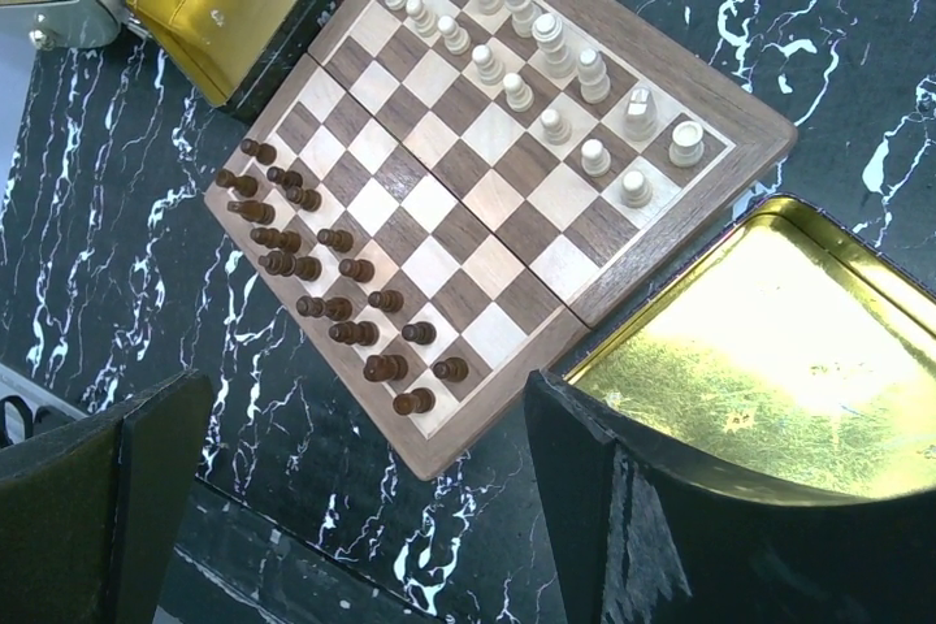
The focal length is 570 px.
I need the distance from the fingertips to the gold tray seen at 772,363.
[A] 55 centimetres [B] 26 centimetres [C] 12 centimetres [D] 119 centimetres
[B] 26 centimetres

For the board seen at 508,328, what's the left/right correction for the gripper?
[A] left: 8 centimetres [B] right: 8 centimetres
[B] right: 8 centimetres

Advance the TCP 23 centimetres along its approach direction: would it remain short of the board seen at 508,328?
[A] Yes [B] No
[B] No

